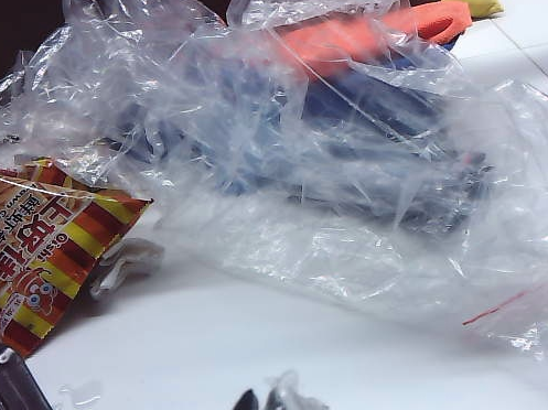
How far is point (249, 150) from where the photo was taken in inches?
15.78

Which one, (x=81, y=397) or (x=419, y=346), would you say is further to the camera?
(x=81, y=397)

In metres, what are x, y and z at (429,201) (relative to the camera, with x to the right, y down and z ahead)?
(0.112, -0.003, 0.354)

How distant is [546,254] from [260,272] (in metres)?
0.199

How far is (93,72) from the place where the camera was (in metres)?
0.419

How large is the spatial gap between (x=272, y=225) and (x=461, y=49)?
47.8 centimetres

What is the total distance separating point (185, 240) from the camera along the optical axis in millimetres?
443

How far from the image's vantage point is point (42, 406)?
0.264 m

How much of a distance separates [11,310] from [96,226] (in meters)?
0.082

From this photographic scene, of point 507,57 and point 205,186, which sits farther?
point 507,57

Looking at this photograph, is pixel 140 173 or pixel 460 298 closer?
pixel 460 298

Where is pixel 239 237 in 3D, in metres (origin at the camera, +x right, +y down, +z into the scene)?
(-0.029, 0.028, 0.428)

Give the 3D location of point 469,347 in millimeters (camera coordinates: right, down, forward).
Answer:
(109, 80, 275)

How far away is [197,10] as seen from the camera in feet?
1.559

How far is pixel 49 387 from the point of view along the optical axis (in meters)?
0.338

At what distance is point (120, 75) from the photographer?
0.410m

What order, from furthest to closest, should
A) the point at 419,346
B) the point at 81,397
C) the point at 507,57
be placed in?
the point at 507,57, the point at 81,397, the point at 419,346

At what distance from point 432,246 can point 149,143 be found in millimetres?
231

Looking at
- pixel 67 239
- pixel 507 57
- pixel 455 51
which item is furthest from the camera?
pixel 455 51

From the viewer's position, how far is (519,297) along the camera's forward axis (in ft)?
0.954

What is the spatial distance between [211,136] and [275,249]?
0.334ft

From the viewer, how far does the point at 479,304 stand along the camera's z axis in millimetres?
297

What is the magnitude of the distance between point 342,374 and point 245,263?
0.451ft
